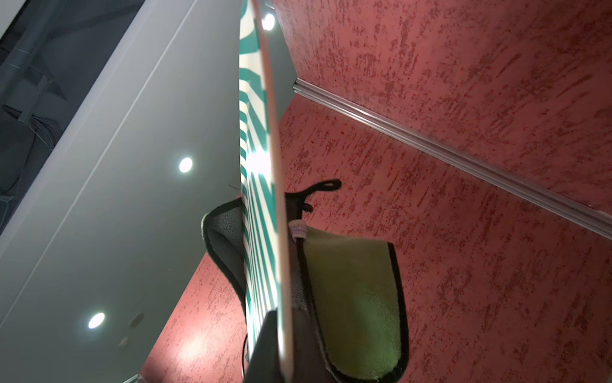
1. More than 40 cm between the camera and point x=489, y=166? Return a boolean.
true
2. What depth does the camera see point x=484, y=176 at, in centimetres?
Looks like 77.0 cm.
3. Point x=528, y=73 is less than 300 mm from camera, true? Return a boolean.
false
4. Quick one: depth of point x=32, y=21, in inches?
44.9 in or so.
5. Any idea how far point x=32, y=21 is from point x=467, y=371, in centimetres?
Close to 212.5 cm.
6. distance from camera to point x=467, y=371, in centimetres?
It's about 72.3 cm away.
